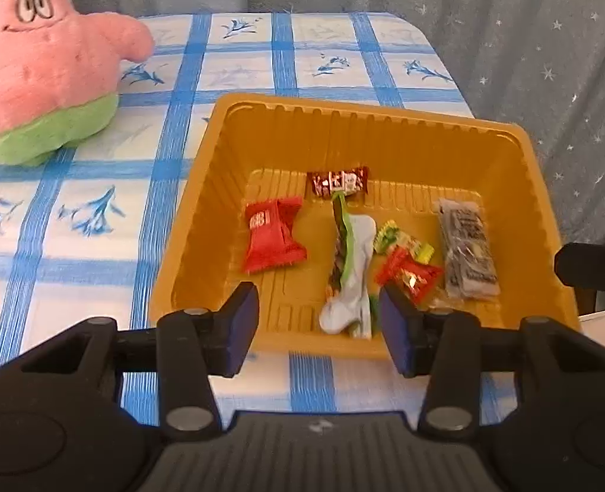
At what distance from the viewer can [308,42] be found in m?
0.544

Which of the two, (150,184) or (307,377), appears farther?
(150,184)

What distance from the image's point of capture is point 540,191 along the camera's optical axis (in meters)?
0.314

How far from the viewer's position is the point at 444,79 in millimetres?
510

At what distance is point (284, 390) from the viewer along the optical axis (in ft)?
0.963

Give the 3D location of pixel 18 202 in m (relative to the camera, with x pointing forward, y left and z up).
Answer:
(0.362, 0.274, 0.033)

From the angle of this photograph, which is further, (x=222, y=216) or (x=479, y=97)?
(x=479, y=97)

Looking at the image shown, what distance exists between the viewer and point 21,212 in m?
0.356

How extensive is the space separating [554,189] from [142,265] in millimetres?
1212

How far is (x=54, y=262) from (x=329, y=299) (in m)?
0.230

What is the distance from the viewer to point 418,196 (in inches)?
15.33

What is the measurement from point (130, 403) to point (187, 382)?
0.242 metres

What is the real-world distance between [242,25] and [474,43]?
1.545 feet

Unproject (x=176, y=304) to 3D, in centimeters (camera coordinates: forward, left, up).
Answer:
(26.0, 7.6, -3.7)

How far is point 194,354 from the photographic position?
0.272 feet

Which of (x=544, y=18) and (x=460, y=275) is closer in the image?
(x=460, y=275)

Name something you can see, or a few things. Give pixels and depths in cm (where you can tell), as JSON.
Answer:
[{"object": "ribbed orange plastic tray", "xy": [504, 141], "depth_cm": 35.3}, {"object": "white-and-green pouch", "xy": [350, 263], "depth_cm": 31.8}, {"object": "dark red bar", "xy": [339, 183], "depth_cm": 37.2}, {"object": "red wrapped candy", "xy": [271, 234], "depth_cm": 33.0}, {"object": "pink star plush toy", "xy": [35, 58], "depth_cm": 29.9}, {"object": "clear grey sachet", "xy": [468, 251]}]

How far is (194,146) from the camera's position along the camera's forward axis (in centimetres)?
41.9
